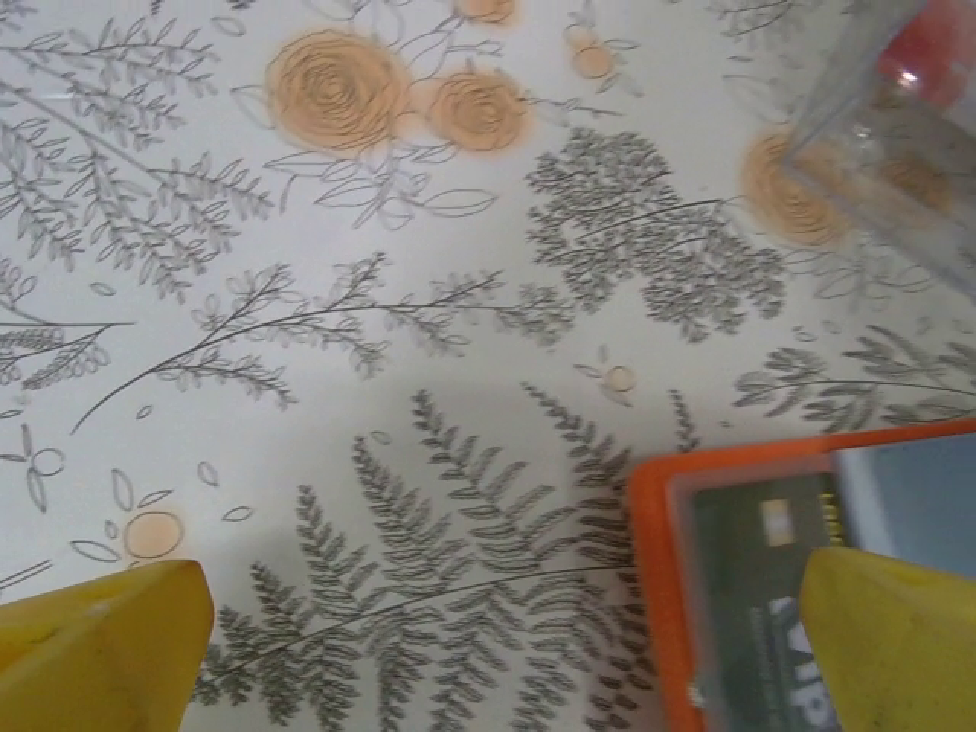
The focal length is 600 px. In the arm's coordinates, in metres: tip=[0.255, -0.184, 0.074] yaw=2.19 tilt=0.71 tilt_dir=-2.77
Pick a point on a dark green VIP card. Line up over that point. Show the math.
Dark green VIP card: at (757, 529)
Going straight down, the gripper lands at: (456, 555)
Offset right in the image ≈ 0.071 m
Offset up in the image ≈ 0.005 m
Image right, in the arm's axes = (cos(yaw), sin(yaw)) = (cos(2.19), sin(2.19)) = (-0.580, 0.814)
Image up, in the arm's axes = (-sin(yaw), cos(yaw)) = (-0.814, -0.580)
Move = offset right · image right + offset up · image up = 0.071 · (-0.580, 0.814) + 0.005 · (-0.814, -0.580) = (-0.045, 0.055) m
Goal = tip + move = (0.255, -0.184) + (-0.045, 0.055) = (0.210, -0.129) m
Distance to move = √((-0.045)² + 0.055²) = 0.071 m
Lined up to begin with (within 0.02 m)? 0.071 ≥ 0.02, so no
